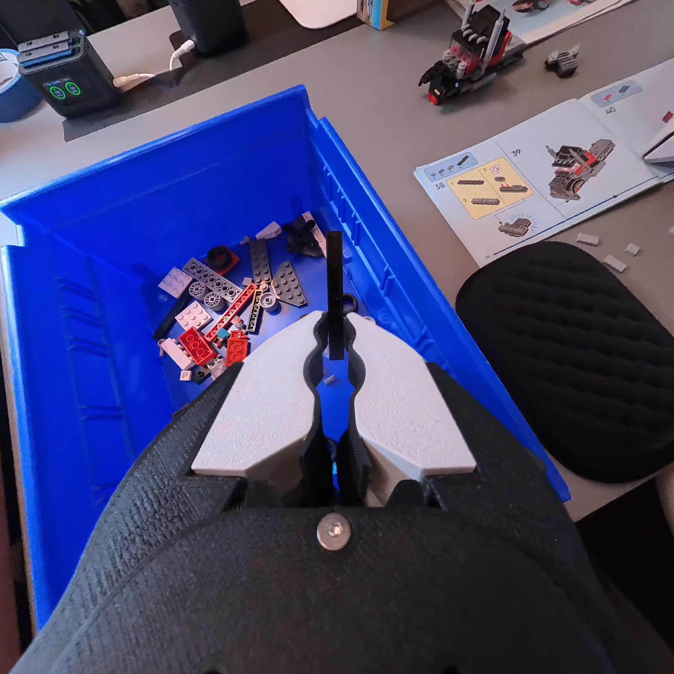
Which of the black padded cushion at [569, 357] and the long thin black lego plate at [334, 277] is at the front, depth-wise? long thin black lego plate
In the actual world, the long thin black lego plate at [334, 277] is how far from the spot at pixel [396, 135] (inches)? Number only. 10.7
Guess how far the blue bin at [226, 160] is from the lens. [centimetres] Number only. 21.1
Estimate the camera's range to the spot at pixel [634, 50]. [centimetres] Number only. 32.0
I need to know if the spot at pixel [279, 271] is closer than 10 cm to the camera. no
